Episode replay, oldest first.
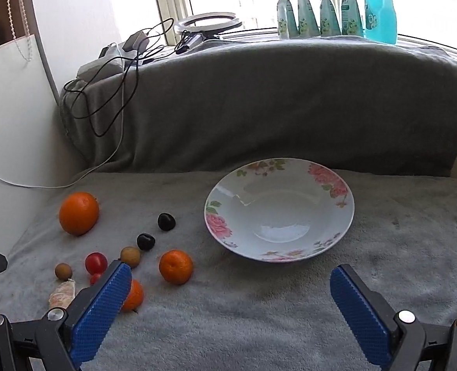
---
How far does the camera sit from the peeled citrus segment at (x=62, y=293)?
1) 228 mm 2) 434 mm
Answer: 1)
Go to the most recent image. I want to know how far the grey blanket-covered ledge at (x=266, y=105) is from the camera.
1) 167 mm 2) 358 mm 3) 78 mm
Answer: 2)
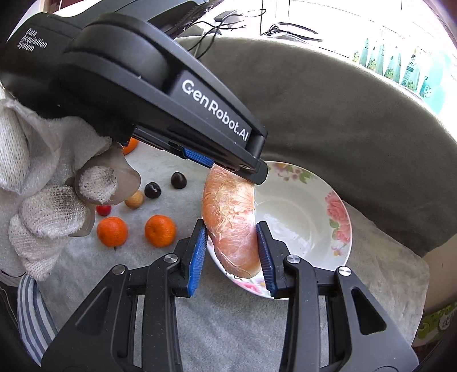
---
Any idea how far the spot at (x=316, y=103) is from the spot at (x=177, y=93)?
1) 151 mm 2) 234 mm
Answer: 2)
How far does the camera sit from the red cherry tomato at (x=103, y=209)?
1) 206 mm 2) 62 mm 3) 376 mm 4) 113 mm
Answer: 1)
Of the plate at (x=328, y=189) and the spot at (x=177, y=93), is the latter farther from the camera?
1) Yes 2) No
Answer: 2)
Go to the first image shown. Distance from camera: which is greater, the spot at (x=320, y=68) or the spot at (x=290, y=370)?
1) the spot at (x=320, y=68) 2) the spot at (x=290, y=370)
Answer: 1)
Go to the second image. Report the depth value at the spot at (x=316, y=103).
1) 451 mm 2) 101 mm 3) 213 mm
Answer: 3)
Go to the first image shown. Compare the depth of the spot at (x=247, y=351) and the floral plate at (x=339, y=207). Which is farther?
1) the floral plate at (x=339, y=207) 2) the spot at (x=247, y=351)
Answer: 1)
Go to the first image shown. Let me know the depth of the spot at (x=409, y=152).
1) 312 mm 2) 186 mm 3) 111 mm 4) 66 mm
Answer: 1)
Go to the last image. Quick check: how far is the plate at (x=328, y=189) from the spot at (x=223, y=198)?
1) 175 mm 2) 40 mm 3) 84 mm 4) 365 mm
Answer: 1)
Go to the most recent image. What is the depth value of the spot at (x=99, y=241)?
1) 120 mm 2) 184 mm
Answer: 2)
